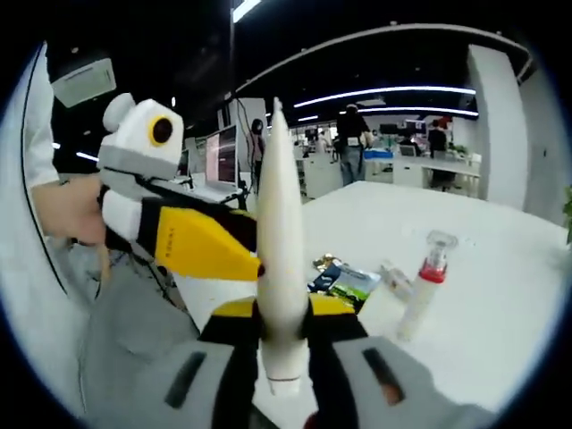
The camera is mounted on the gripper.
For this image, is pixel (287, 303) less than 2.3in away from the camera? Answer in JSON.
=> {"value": false}
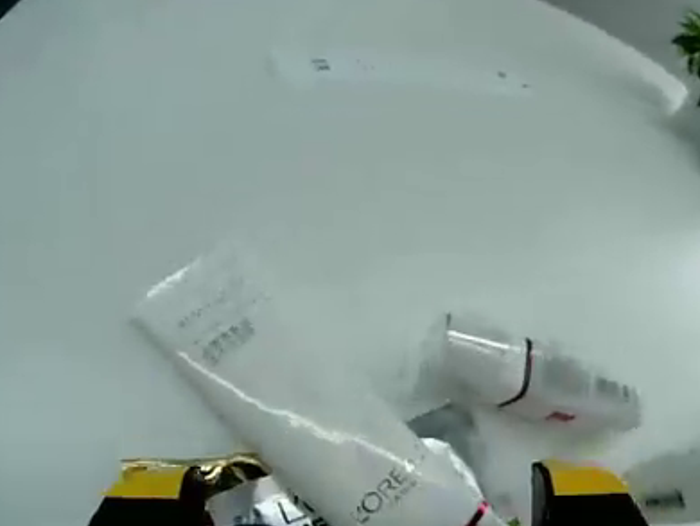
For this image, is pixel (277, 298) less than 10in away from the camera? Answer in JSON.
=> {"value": true}
